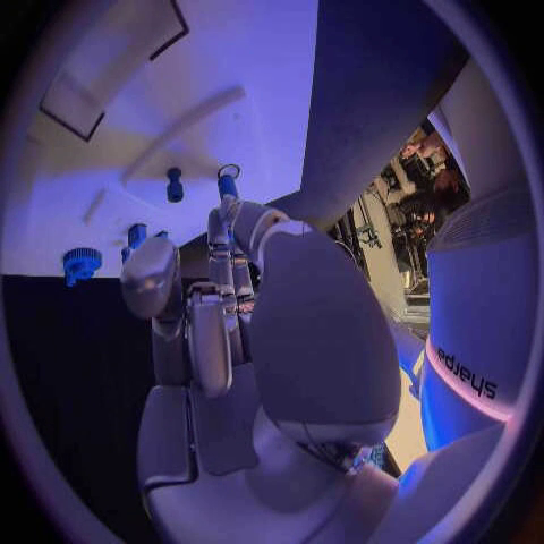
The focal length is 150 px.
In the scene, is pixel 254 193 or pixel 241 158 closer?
pixel 241 158

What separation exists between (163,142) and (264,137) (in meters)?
0.082

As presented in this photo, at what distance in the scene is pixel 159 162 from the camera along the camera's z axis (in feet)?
0.284

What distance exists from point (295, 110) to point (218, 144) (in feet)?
0.217

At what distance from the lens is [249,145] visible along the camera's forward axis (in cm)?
11.7

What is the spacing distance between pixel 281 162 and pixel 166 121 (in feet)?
0.400

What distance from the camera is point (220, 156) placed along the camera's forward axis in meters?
0.113

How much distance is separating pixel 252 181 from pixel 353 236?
0.586m

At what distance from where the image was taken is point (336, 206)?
375mm

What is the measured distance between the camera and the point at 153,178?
0.096 metres

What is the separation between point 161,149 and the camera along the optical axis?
0.079 m

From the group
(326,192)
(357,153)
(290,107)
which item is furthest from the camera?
(326,192)

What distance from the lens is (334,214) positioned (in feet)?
1.437

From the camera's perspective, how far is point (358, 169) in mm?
222

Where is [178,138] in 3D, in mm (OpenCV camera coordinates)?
(-62, -74, 80)

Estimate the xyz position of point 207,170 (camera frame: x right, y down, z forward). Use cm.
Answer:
(-5.4, -7.3, 12.0)

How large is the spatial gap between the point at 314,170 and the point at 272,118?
0.381ft

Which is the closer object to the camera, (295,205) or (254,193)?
(254,193)

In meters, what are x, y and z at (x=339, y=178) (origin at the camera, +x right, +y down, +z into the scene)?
(0.127, -0.134, 0.238)

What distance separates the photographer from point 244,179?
0.515 feet

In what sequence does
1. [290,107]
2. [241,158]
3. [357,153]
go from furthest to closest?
[357,153]
[241,158]
[290,107]

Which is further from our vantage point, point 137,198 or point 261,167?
point 261,167

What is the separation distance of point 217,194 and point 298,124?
0.341ft
